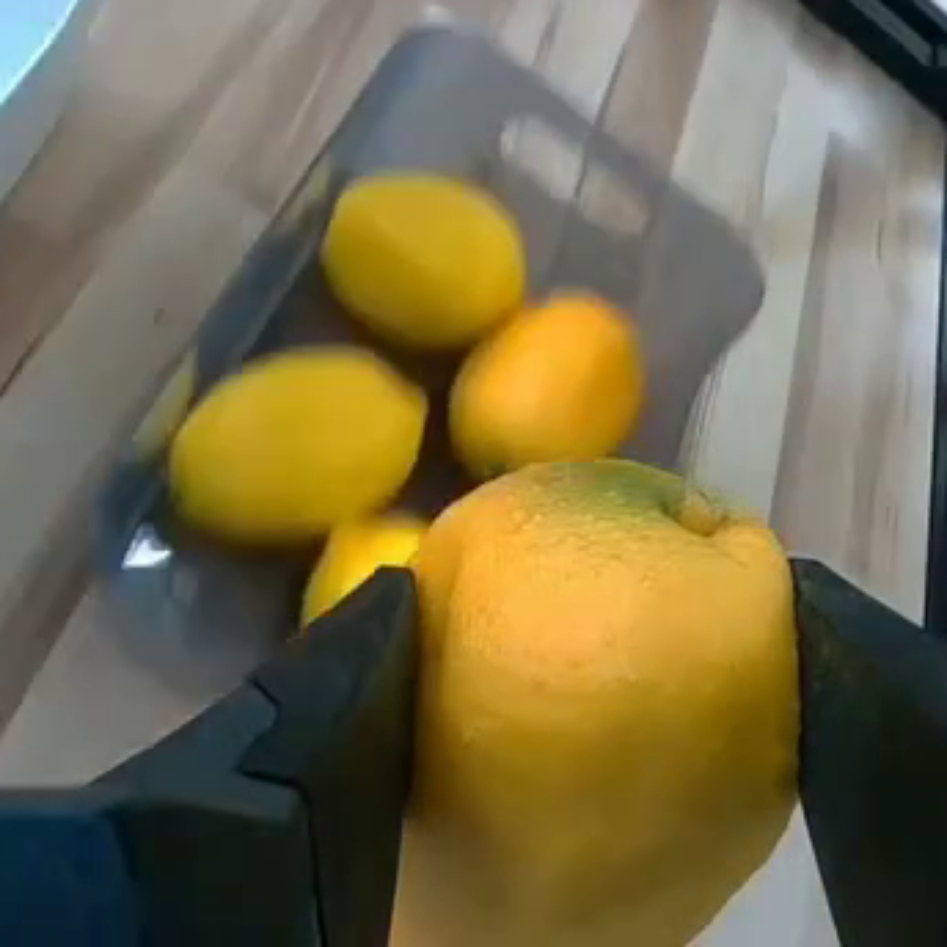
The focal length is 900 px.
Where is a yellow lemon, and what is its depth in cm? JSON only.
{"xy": [425, 249], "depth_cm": 27.6}
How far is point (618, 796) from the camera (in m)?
0.086
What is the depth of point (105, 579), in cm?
24.3
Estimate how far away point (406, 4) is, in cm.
37.7
